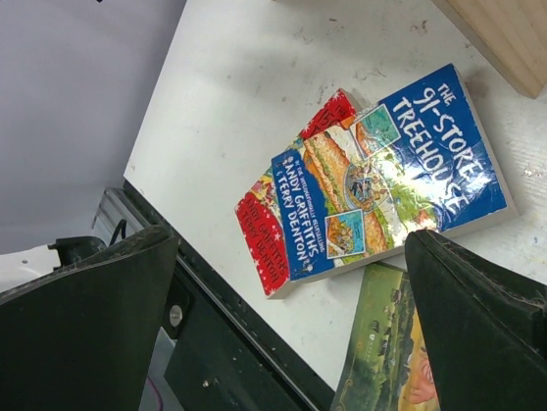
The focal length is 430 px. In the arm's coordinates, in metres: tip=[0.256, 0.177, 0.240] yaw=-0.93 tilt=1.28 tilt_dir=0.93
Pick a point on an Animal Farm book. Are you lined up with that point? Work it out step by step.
Animal Farm book: pixel (384, 349)
Where the gripper would land if lowered straight down: (512, 271)
Error right in the picture ≈ -0.110 m
Error up in the picture ≈ -0.060 m
Picture right, in the arm's axes = (cos(yaw), sin(yaw)) = (cos(-0.93), sin(-0.93)) = (0.598, -0.802)
Picture up, in the arm's axes = (-sin(yaw), cos(yaw)) = (0.802, 0.598)
Move = error right × picture right + error up × picture up = -0.110 × (0.598, -0.802) + (-0.060) × (0.802, 0.598) = (-0.114, 0.052) m
New position = tip + move = (0.256, 0.177) + (-0.114, 0.052) = (0.142, 0.229) m
Length of the move = √((-0.114)² + 0.052²) = 0.125 m
Lined up (within 0.02 m)? 0.125 ≥ 0.02, so no
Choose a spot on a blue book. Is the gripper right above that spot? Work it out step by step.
Blue book: pixel (404, 158)
Where the gripper would land if lowered straight down: (512, 271)
Error right in the picture ≈ -0.059 m
Error up in the picture ≈ 0.093 m
Picture right, in the arm's axes = (cos(yaw), sin(yaw)) = (cos(-0.93), sin(-0.93)) = (0.598, -0.802)
Picture up, in the arm's axes = (-sin(yaw), cos(yaw)) = (0.802, 0.598)
Move = error right × picture right + error up × picture up = -0.059 × (0.598, -0.802) + 0.093 × (0.802, 0.598) = (0.039, 0.103) m
New position = tip + move = (0.256, 0.177) + (0.039, 0.103) = (0.295, 0.280) m
Length of the move = √(0.039² + 0.103²) = 0.110 m
Lined up (within 0.02 m)? 0.110 ≥ 0.02, so no
